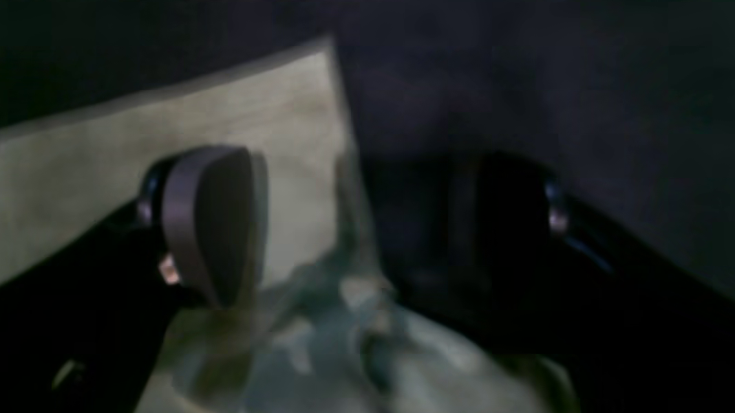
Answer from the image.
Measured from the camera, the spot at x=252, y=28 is 11.9 cm away.
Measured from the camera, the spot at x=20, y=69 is 12.6 cm away.
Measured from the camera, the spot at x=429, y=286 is 13.2 cm away.
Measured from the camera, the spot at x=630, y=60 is 11.5 cm away.
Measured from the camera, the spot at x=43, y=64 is 12.5 cm away.
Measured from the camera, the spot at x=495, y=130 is 12.2 cm away.
